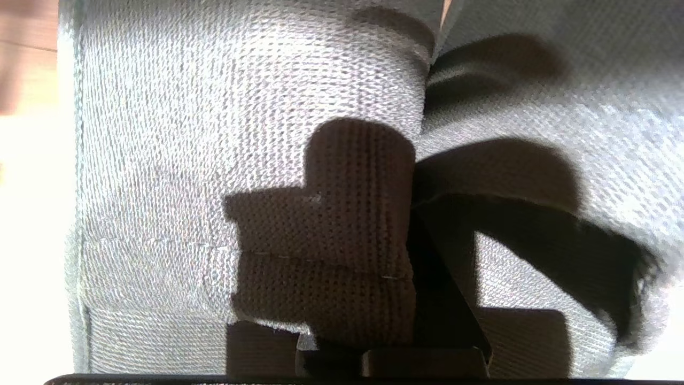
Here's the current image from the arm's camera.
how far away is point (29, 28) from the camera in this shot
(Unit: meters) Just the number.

0.330

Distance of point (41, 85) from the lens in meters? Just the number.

0.333

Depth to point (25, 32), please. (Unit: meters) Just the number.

0.330

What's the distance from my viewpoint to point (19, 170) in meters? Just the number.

0.340

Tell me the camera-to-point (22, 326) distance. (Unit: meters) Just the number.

0.349

